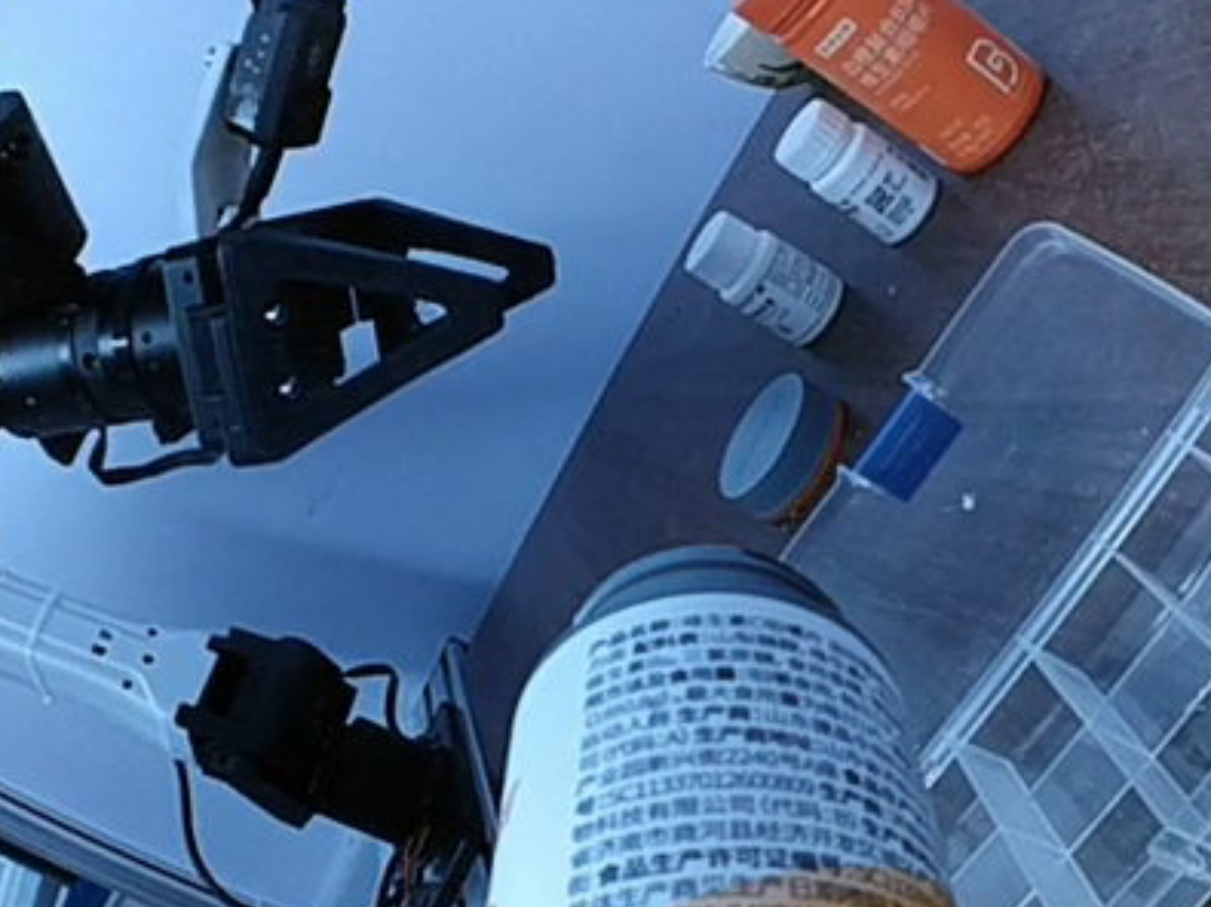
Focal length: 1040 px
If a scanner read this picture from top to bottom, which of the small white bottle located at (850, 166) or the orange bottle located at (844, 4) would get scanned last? the small white bottle
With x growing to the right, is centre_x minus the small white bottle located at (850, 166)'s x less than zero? yes
